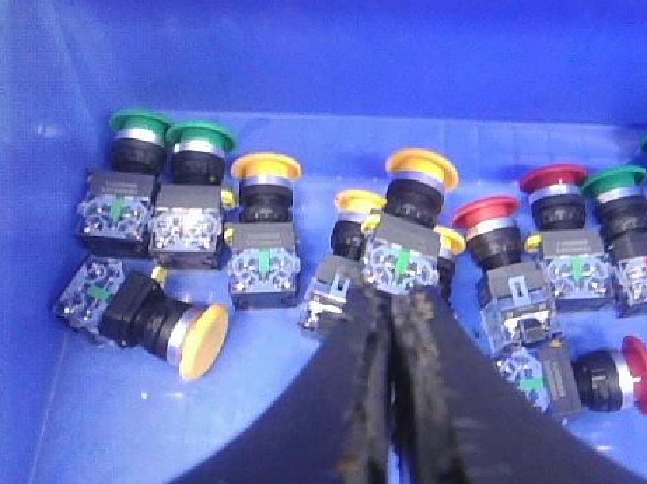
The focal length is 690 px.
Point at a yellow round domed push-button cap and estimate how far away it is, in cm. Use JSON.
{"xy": [206, 337], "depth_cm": 32.9}
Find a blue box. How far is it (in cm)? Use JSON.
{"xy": [507, 23], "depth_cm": 35.4}
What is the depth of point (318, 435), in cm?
7.0
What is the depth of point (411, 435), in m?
0.096
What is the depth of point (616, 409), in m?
0.335
